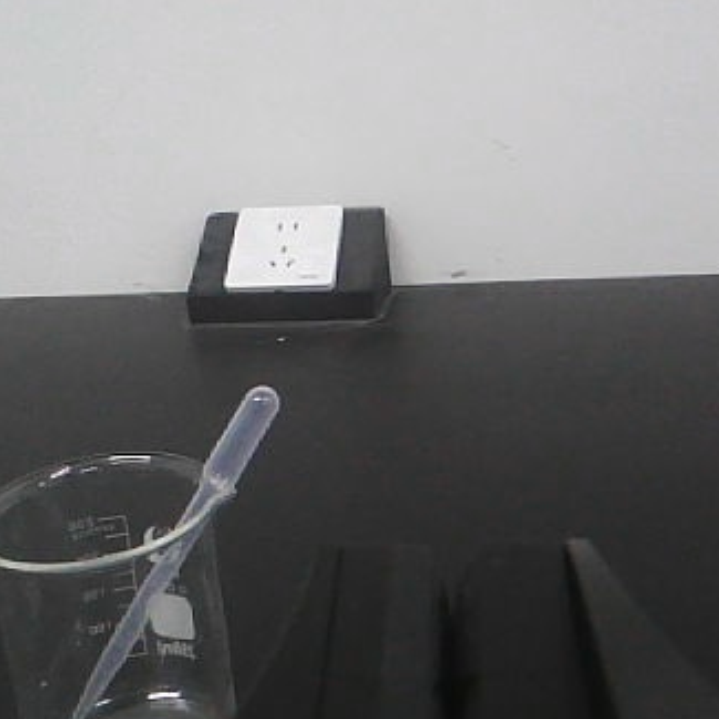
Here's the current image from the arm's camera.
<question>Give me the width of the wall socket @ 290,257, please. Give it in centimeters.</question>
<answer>8.5 cm</answer>
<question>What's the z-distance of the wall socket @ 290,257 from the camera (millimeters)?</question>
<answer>842 mm</answer>
